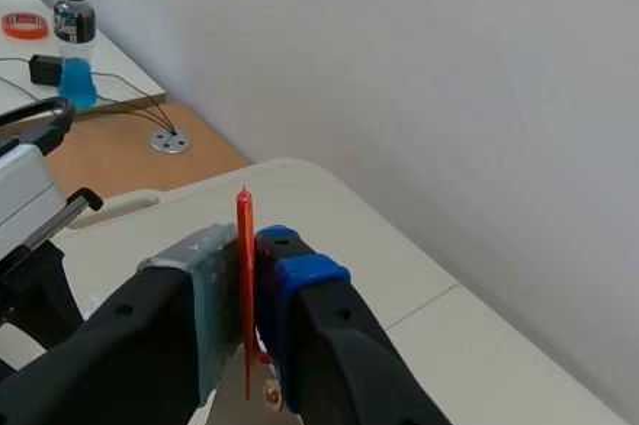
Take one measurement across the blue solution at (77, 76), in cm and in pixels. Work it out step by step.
Real size ~ 9.0 cm
Edge pixels: (77, 58), (77, 108)
Size in the image = 108 - 58 = 50 px
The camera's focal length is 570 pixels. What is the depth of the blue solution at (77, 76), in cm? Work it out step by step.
Distance = focal length * real size / size in the image = 570 * 9.0 / 50 = 102.6 cm
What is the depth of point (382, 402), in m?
0.069
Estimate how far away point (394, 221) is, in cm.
86.8
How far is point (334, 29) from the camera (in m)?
0.826
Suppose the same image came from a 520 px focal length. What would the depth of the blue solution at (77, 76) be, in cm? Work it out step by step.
Distance = focal length * real size / size in the image = 520 * 9.0 / 50 = 93.6 cm
